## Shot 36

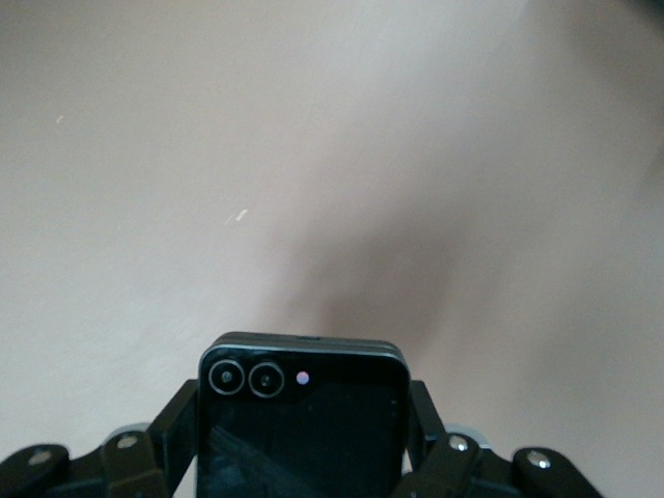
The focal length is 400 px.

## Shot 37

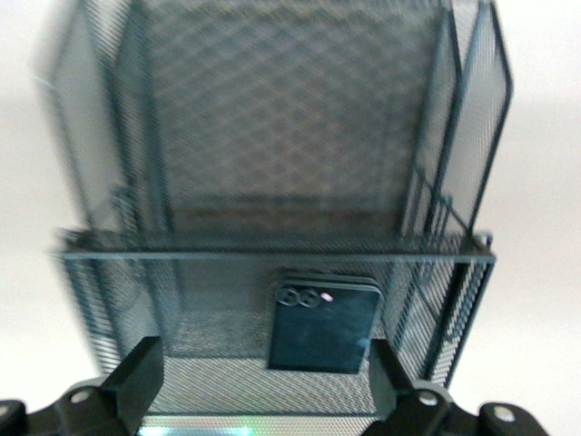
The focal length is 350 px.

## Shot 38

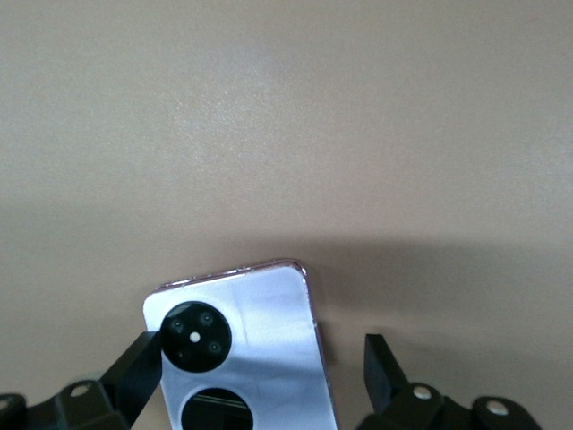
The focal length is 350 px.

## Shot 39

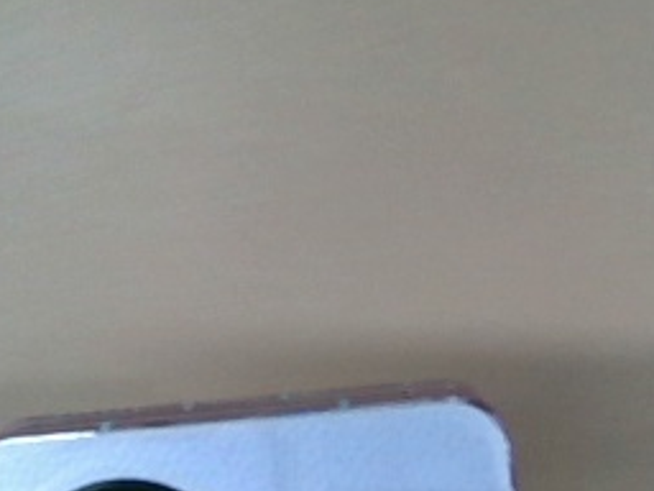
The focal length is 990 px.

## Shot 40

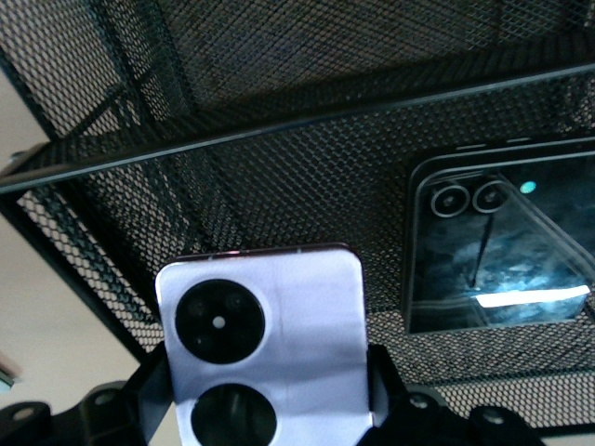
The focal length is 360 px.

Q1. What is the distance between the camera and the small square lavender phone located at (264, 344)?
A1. 131 millimeters

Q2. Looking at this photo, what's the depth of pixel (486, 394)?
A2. 216 millimeters

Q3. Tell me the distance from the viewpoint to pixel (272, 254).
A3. 125 millimeters

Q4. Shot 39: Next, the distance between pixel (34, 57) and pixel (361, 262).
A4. 85 millimeters

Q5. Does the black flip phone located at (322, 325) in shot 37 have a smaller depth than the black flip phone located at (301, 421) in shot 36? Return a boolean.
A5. false

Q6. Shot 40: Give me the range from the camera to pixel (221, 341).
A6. 130 millimeters

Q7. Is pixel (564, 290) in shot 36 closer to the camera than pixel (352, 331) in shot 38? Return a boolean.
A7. false

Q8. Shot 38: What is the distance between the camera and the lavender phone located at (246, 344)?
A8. 151 millimeters

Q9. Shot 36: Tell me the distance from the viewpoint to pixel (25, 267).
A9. 267 millimeters

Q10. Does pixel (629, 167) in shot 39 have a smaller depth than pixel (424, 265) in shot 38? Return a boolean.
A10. false

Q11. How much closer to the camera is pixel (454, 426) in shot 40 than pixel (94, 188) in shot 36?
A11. 170 millimeters

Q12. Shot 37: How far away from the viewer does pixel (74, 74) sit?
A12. 200 millimeters

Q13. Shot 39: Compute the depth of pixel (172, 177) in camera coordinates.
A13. 224 millimeters

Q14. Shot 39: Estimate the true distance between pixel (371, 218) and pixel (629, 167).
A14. 61 millimeters

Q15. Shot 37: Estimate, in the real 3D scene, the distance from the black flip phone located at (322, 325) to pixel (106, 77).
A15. 224 millimeters

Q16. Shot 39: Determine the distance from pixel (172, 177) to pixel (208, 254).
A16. 19 millimeters

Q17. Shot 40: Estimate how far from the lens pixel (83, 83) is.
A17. 141 millimeters

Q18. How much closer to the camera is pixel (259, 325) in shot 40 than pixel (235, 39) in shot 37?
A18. 150 millimeters

